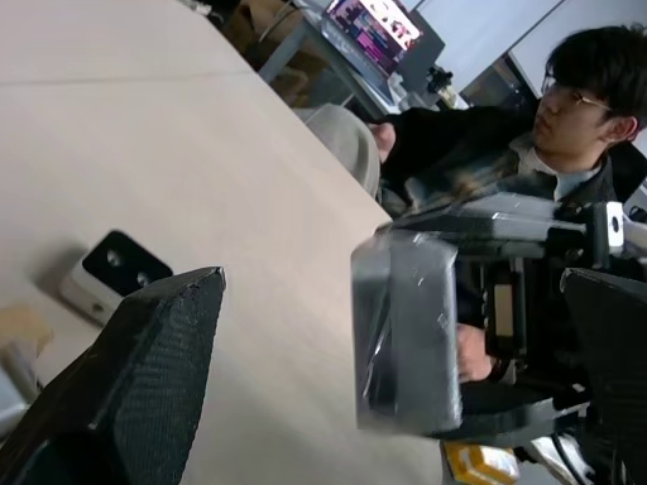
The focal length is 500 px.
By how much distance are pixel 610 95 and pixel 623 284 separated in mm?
931

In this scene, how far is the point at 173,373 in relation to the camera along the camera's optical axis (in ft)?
0.249

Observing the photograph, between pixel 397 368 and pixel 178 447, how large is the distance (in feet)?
0.148

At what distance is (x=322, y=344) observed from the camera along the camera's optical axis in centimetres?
37.4

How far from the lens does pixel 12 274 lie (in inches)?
9.12

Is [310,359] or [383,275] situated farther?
[310,359]

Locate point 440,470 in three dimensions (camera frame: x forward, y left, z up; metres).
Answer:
(0.372, -0.090, -0.175)

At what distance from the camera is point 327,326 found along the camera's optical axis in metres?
0.393

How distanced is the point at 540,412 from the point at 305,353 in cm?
23.0

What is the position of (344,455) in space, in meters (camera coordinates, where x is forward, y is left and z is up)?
(0.309, -0.013, -0.134)

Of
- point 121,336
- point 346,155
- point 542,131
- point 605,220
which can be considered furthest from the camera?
point 542,131

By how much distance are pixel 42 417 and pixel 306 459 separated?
24.9cm

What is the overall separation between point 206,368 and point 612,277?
0.257 ft

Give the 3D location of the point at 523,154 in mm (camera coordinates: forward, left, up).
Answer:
(1001, -412, 180)

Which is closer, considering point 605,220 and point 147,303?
point 147,303

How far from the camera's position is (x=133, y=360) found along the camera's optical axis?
2.54 inches

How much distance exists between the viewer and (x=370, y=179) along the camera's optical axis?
84.0 cm

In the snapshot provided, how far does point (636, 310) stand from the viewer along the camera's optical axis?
0.244 ft

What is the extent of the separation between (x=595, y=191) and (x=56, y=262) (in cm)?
100.0

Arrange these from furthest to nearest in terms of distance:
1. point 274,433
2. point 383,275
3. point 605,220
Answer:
point 274,433, point 605,220, point 383,275

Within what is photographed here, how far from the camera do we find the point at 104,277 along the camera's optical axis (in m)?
0.243

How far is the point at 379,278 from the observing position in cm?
10.6

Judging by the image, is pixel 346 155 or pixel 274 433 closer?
pixel 274 433
